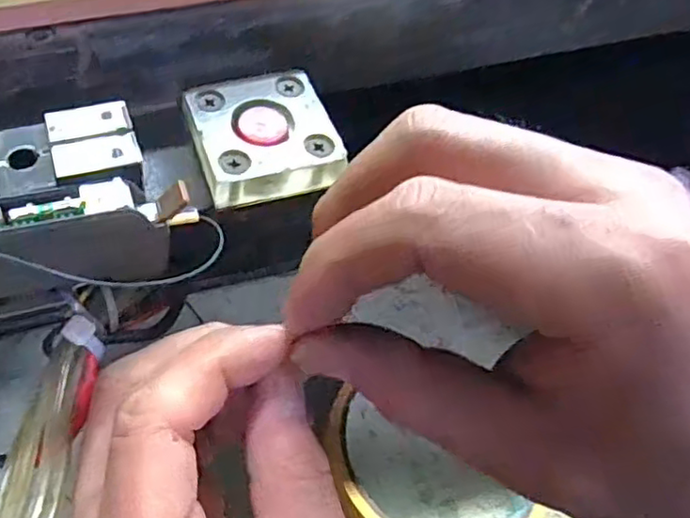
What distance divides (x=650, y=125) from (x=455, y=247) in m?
0.37

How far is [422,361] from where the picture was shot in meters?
0.17

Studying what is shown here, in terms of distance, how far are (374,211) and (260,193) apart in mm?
53

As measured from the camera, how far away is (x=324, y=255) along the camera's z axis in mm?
154

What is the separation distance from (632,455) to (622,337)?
29mm

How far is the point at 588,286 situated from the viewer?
13.8 cm

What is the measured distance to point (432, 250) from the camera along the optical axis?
0.468 feet

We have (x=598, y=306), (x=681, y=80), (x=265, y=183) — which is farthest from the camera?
(x=681, y=80)

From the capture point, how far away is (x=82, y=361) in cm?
16.7

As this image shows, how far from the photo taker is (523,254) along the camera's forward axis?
0.457 feet

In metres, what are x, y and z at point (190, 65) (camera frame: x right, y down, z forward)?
(-0.049, -0.060, 0.190)

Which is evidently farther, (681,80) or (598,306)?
(681,80)

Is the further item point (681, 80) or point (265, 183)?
point (681, 80)

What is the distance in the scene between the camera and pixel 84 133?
156 millimetres

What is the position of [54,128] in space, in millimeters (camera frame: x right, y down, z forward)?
(-77, -35, 155)

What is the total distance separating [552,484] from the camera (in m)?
0.16

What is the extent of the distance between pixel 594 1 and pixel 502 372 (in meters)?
0.16

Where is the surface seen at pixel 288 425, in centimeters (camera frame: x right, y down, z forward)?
(-1.6, 4.4, 16.8)

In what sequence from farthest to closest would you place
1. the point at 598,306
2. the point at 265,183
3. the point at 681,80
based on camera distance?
the point at 681,80
the point at 265,183
the point at 598,306

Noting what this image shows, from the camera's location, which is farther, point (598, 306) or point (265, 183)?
point (265, 183)

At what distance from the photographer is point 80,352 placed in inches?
6.58

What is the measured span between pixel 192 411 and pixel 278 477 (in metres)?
0.03
